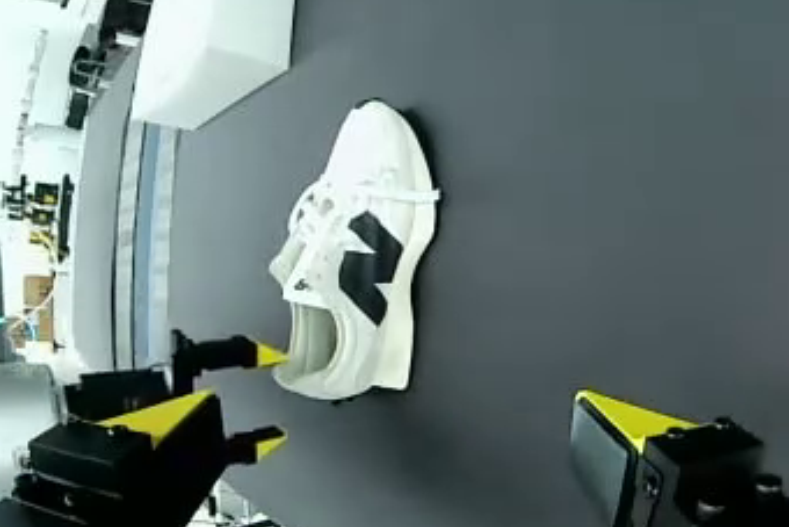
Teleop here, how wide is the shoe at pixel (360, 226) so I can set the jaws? 122 mm
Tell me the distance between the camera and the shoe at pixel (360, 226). 436 mm
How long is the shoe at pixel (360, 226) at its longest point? 281 mm
